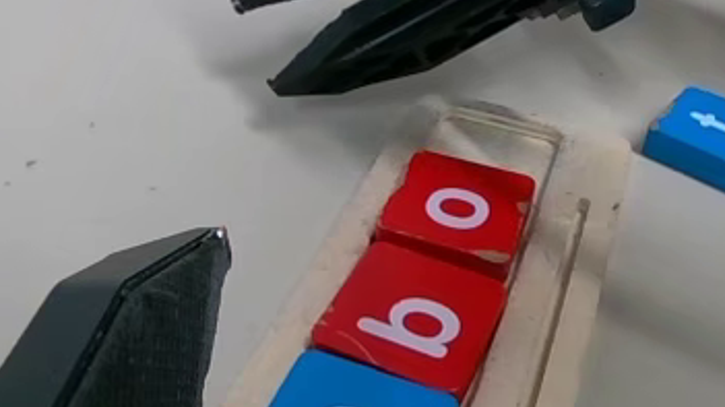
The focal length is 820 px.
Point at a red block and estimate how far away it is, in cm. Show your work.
Pixel: (416, 317)
Endpoints: (341, 289), (489, 343)
Apparent size = √((489 - 341)² + (343 - 289)²) = 158 px
Real size ≈ 3.2 cm
Distance from the camera = focal length × real size / apparent size = 820 × 3.2 / 158 = 16.6 cm
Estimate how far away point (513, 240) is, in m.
0.186
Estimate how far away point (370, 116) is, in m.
0.230
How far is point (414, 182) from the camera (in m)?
0.197
